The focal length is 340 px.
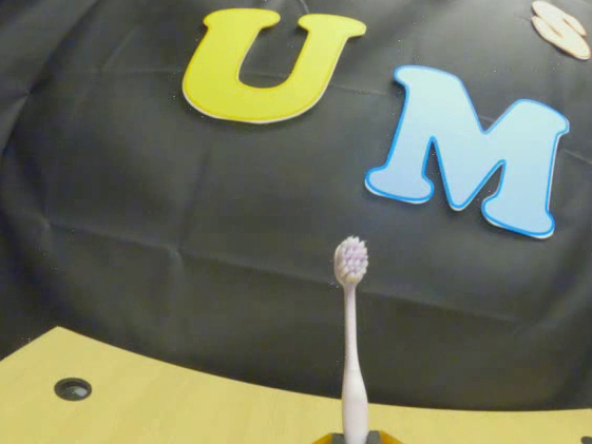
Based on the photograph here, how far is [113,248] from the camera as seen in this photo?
0.595 metres

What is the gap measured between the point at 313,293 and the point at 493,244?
342mm

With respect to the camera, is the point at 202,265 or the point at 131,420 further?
the point at 202,265

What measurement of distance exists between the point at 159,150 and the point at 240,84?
0.199 m

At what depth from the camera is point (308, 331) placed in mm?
559

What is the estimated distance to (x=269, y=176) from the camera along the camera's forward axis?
1.884ft

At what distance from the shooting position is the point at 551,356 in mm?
500

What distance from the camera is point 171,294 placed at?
1.910 ft

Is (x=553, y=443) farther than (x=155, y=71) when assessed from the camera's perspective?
No

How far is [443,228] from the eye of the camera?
0.545 m

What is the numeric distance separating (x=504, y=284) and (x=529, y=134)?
0.341 metres

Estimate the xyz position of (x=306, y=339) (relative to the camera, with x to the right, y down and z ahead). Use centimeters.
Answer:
(1.5, 23.2, 55.9)

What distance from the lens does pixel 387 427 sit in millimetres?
416

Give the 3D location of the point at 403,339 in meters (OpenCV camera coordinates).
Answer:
(0.189, 0.233, 0.541)

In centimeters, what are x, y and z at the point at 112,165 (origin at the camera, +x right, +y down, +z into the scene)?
(-36.7, -14.5, 59.9)

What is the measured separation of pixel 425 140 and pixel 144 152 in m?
0.515

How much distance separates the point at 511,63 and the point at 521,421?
2.730ft

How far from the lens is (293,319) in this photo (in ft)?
1.845

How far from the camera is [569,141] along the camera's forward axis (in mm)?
485

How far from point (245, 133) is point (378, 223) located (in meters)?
0.294
